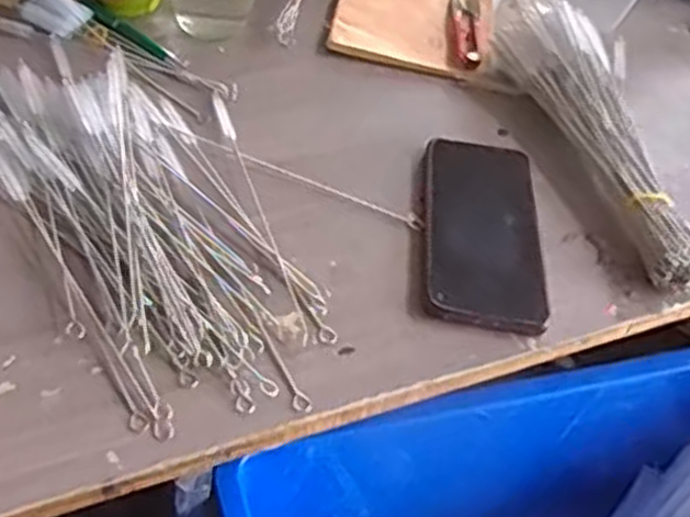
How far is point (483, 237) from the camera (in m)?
0.583
